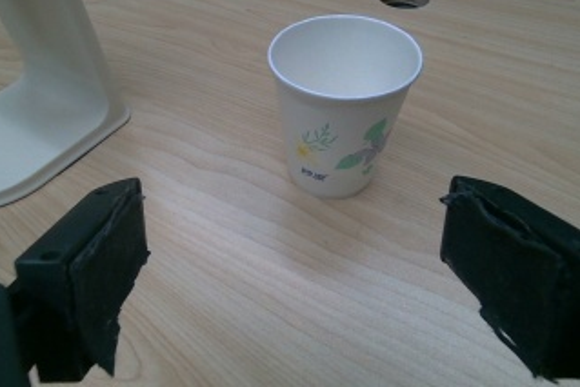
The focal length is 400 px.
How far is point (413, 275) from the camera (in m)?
0.195
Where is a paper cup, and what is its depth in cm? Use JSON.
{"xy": [346, 100], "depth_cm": 16.8}
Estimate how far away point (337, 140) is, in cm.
18.9
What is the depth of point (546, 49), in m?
0.322
